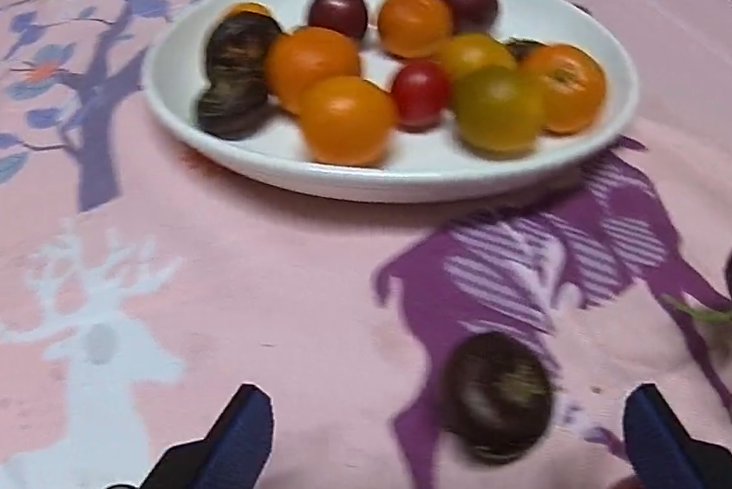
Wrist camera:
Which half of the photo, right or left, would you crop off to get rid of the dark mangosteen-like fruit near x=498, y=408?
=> right
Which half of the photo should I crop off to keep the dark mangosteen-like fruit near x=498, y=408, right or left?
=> left
